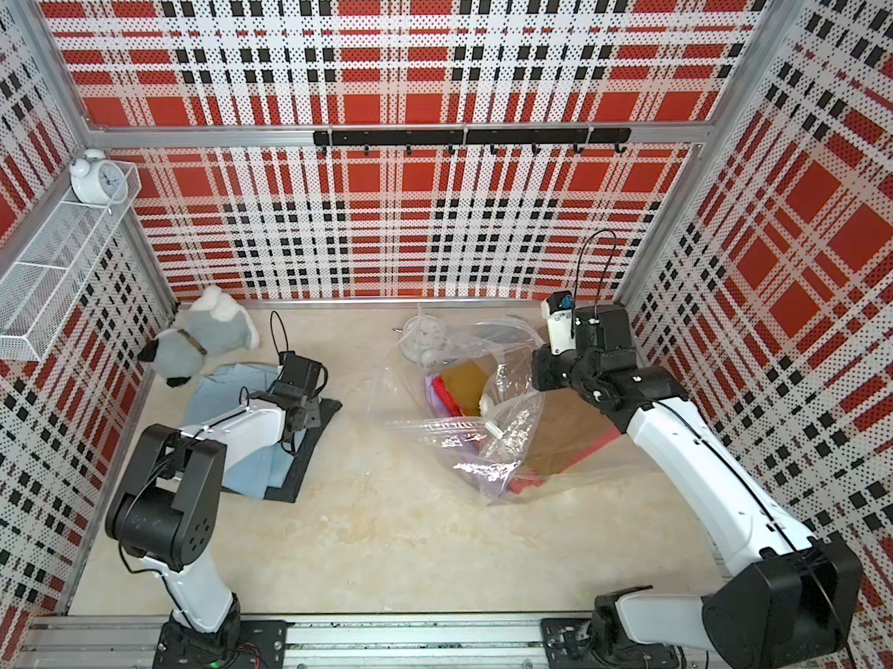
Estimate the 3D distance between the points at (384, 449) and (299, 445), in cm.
17.2
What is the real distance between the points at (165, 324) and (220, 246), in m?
0.284
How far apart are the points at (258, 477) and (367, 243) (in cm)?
60.5
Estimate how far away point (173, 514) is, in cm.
48.6
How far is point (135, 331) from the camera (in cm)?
113.0
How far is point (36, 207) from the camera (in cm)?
79.6
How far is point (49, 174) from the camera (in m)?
0.832
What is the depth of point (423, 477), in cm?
93.8
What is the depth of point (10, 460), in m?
0.737
